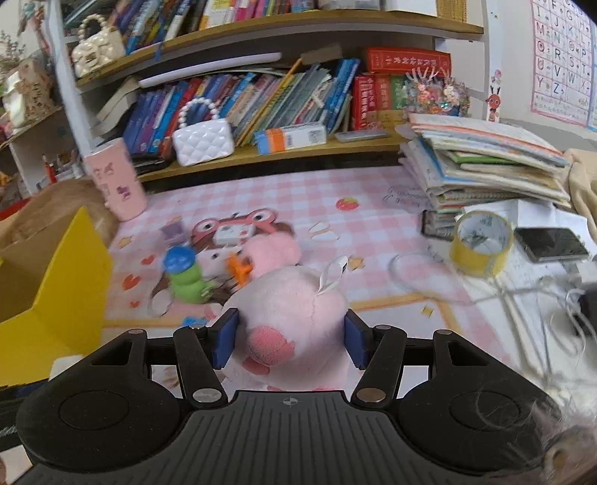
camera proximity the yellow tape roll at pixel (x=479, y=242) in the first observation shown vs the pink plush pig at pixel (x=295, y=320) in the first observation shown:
The pink plush pig
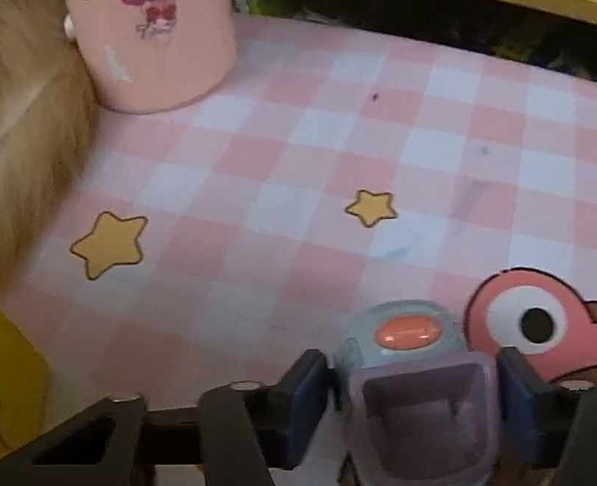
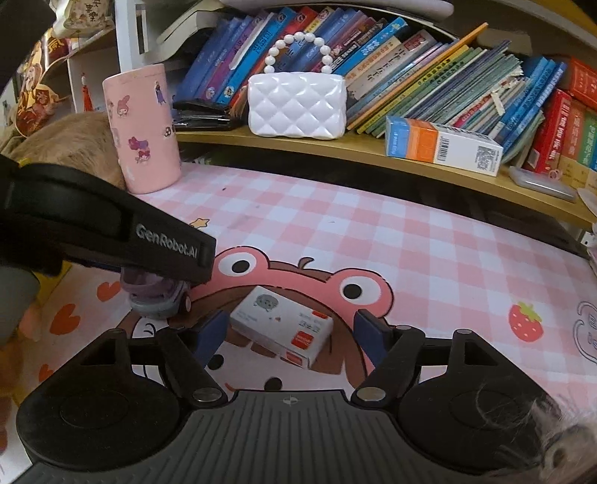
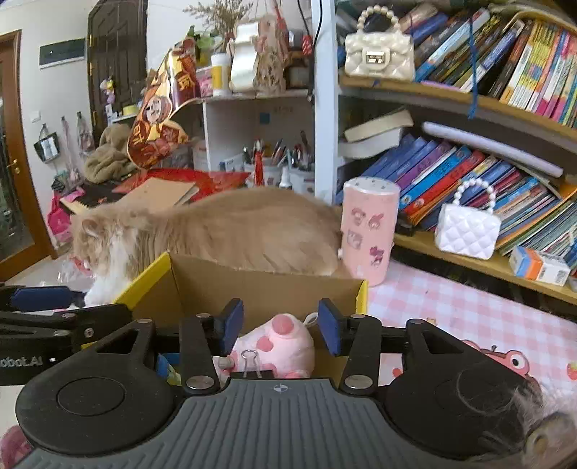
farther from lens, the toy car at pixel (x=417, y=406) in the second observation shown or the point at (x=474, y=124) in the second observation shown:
The point at (x=474, y=124) in the second observation shown
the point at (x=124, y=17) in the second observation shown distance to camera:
22.8 centimeters
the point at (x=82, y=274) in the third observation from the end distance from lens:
21.3 centimeters
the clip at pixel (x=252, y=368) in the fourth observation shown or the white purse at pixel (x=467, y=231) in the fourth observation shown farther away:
The white purse
